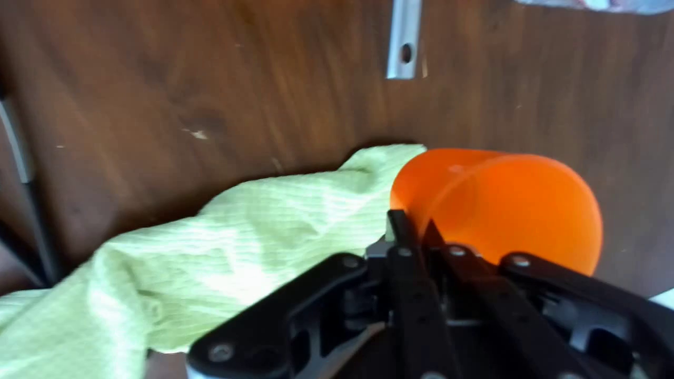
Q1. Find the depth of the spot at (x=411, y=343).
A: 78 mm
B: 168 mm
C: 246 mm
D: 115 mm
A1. A: 78 mm

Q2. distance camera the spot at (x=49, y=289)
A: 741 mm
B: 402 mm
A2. B: 402 mm

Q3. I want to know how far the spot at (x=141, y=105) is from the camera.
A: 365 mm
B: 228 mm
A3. A: 365 mm

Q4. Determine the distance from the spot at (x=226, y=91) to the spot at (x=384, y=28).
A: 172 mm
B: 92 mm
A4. A: 172 mm

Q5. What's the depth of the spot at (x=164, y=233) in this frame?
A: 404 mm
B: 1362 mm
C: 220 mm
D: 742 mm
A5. A: 404 mm

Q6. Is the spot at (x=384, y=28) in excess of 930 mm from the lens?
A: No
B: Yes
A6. A: No

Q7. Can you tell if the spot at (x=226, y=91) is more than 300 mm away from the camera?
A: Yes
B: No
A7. A: Yes

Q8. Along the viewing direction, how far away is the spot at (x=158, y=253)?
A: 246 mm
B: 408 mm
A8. B: 408 mm

